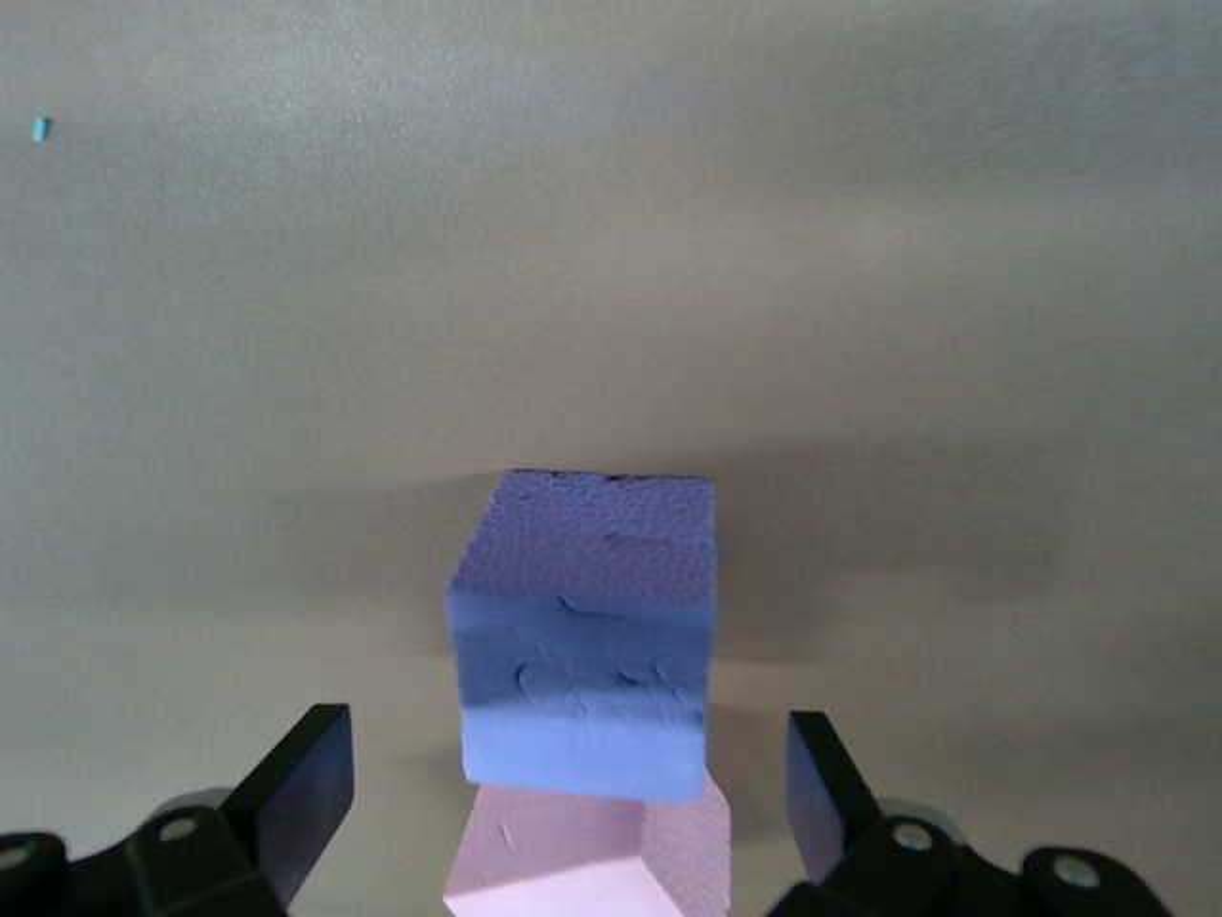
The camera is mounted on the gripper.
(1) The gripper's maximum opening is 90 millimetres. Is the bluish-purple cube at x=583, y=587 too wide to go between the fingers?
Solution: no
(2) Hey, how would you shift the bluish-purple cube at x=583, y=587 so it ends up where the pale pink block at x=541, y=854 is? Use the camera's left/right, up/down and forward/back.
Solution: left: 14 millimetres, down: 83 millimetres, forward: 47 millimetres
